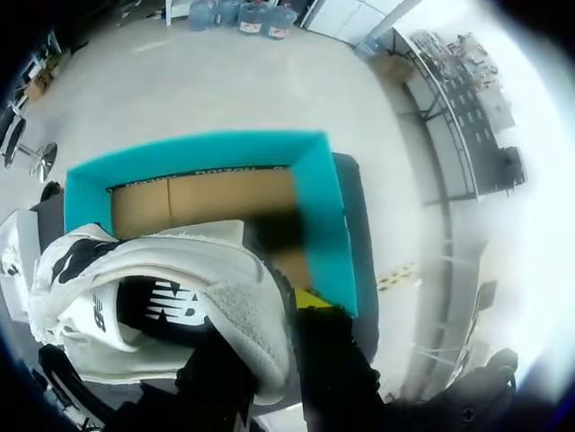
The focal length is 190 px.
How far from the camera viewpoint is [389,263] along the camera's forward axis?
4.928 feet

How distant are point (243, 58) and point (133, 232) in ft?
5.53

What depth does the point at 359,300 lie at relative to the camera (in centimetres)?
43.0

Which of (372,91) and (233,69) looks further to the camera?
(372,91)

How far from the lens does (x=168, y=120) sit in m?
1.01

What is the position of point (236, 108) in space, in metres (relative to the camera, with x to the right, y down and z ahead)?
(-0.321, -0.781, 1.165)

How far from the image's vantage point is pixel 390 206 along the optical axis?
1.55 meters

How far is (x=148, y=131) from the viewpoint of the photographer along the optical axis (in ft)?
3.16

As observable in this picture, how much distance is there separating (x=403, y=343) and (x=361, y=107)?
2670 millimetres

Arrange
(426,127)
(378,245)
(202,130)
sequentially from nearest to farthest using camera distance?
(202,130) < (378,245) < (426,127)

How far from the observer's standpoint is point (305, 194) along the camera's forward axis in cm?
35.0

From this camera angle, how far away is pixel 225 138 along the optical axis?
0.714ft

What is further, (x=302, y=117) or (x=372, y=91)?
(x=372, y=91)

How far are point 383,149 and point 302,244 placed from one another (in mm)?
1693

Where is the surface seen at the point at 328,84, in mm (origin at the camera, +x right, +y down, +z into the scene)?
(445, -1282, 1449)

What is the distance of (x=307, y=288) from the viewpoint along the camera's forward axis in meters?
0.38

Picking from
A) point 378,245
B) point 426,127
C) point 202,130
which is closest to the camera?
point 202,130

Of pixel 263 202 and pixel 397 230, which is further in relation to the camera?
pixel 397 230

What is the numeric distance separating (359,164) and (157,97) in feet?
5.62

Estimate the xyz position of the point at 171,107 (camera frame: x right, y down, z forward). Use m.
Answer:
(-0.787, -0.788, 1.014)

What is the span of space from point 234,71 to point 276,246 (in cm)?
152.7

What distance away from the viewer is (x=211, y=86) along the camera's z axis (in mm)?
1111

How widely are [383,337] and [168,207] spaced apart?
2066 millimetres
